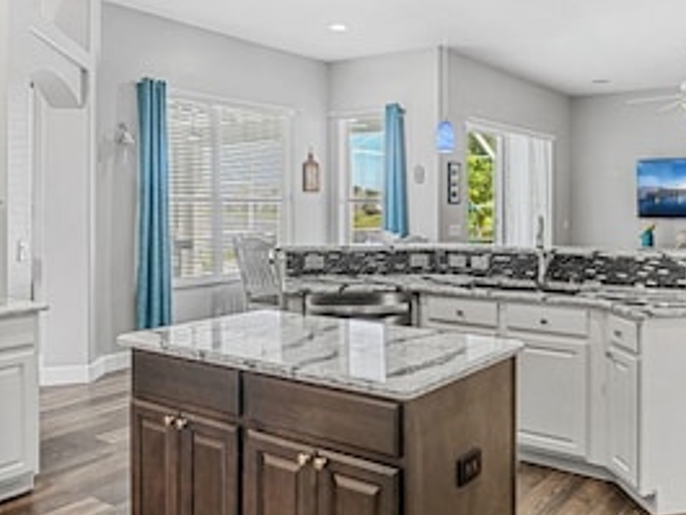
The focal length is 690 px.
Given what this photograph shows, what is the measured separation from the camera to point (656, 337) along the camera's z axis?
9.55 feet

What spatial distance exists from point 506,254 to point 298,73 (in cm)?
383

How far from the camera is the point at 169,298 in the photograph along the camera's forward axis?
19.4 feet

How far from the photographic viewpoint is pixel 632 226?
8926mm

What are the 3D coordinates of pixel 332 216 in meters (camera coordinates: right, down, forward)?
(-0.05, -0.46, 7.50)

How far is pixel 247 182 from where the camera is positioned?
6782mm

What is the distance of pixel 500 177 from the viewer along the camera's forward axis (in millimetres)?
8110

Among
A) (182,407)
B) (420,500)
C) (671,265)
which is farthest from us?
(671,265)

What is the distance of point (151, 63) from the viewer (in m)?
5.91

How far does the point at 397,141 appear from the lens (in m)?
6.78

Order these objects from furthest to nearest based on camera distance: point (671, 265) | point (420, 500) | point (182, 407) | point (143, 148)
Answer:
point (143, 148), point (671, 265), point (182, 407), point (420, 500)

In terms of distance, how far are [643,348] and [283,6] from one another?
393 centimetres

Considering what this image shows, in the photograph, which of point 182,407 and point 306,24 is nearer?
point 182,407

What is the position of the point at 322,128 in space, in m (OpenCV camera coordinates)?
(-0.17, -1.40, 7.46)

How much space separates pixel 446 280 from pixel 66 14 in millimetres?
3375

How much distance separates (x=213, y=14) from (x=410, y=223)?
2.62 metres

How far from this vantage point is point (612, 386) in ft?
10.4

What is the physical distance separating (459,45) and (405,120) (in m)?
0.91

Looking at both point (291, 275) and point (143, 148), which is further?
point (143, 148)

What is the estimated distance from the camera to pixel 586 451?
3.36 m

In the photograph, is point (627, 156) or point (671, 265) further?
point (627, 156)

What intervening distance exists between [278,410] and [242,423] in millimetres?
167

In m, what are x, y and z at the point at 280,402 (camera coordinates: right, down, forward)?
(-0.17, 0.43, 2.18)
